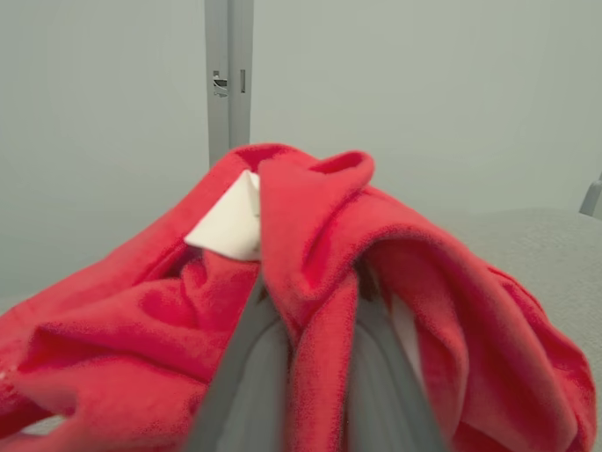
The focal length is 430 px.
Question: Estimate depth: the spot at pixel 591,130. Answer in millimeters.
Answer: 1024 mm

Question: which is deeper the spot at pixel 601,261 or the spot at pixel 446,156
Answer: the spot at pixel 446,156

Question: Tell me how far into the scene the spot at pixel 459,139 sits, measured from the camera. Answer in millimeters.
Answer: 869 mm

